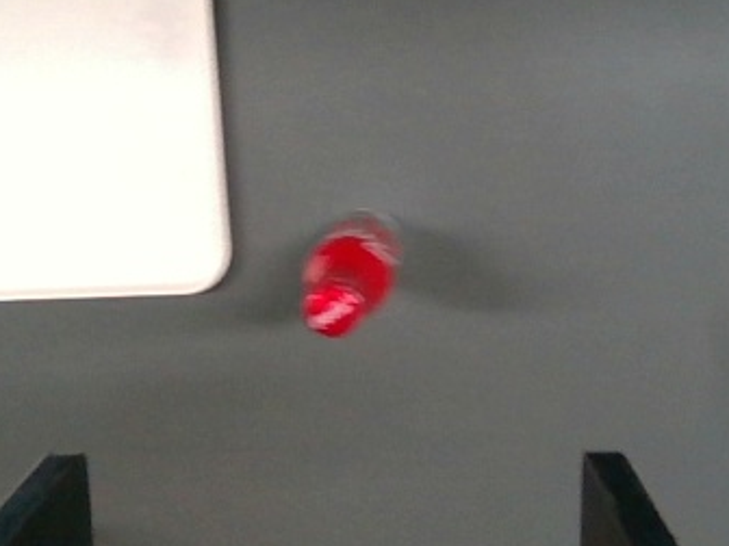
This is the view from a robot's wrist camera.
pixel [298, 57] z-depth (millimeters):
589
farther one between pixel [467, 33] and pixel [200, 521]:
pixel [200, 521]
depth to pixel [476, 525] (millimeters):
662
